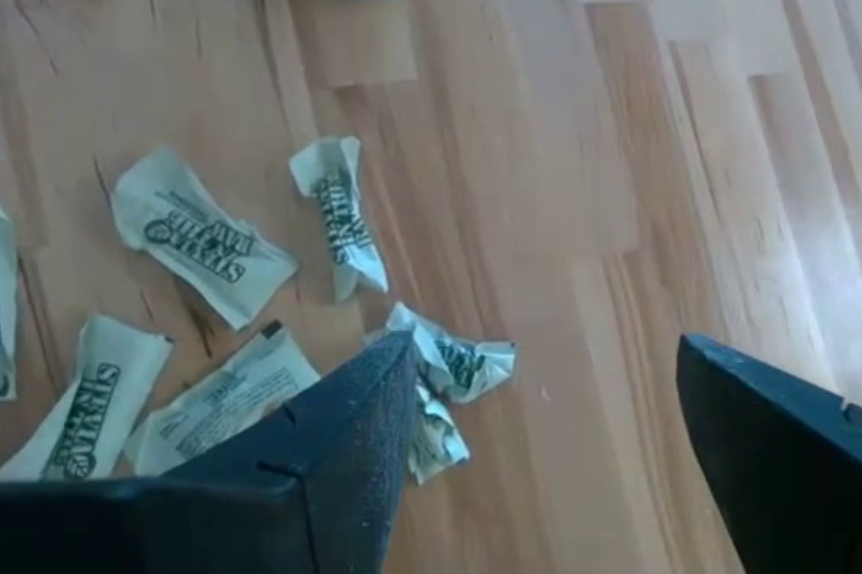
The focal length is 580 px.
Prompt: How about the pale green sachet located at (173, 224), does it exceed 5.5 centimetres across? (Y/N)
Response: N

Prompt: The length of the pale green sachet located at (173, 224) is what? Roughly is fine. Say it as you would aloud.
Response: Six centimetres

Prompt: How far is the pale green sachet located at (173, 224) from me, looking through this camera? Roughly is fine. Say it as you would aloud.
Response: Nineteen centimetres

